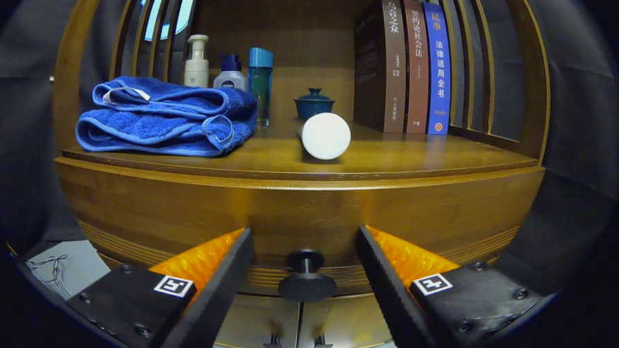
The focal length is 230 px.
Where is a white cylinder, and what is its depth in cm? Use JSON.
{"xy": [325, 132], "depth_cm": 16.4}
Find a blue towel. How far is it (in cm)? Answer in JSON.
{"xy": [159, 117], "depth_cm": 17.4}
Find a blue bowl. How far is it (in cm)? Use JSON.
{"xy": [313, 105], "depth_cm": 37.1}
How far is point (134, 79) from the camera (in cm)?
21.4
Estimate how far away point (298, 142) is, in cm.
23.7
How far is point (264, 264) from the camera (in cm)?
14.1
